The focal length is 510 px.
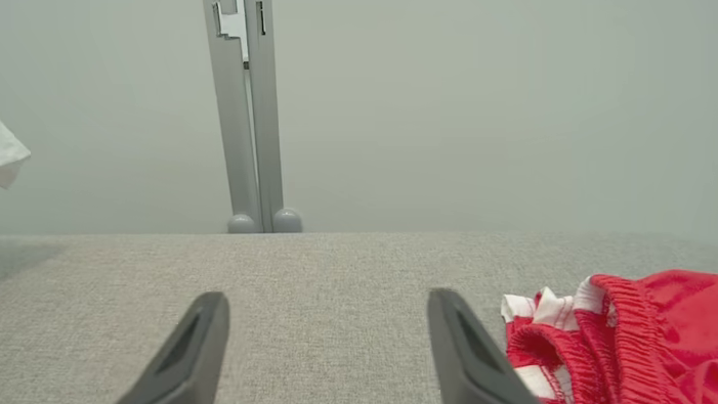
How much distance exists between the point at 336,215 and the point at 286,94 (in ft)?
0.516

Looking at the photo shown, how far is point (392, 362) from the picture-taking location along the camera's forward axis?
0.229 m

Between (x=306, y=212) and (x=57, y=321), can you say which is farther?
(x=306, y=212)

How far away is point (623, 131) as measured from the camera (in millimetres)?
612

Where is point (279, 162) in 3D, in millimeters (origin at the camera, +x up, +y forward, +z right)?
(47, 591, -94)

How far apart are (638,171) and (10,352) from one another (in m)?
0.659

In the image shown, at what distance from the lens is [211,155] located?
0.573 metres

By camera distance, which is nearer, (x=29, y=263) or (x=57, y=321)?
(x=57, y=321)

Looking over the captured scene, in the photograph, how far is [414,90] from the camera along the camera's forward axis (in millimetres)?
572

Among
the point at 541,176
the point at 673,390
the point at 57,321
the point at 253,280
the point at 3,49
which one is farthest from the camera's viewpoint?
the point at 541,176

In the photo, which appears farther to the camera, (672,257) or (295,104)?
(295,104)

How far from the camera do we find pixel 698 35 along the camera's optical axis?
0.571m

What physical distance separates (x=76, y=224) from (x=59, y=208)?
0.027 m

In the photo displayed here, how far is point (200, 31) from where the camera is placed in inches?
20.47

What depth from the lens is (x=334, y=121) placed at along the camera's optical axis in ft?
1.896

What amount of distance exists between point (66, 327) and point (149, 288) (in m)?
0.049

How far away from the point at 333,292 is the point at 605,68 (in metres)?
0.450

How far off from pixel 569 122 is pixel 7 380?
585 mm

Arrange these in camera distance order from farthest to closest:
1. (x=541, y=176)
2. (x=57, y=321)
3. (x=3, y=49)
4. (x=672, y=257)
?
(x=541, y=176)
(x=3, y=49)
(x=672, y=257)
(x=57, y=321)

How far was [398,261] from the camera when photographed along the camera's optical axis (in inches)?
12.45

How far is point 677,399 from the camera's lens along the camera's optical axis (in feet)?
0.580

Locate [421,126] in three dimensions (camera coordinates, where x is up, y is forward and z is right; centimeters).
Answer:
(8.4, 58.9, 6.9)

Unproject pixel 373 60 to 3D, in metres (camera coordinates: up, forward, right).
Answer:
(0.148, 0.555, 0.014)
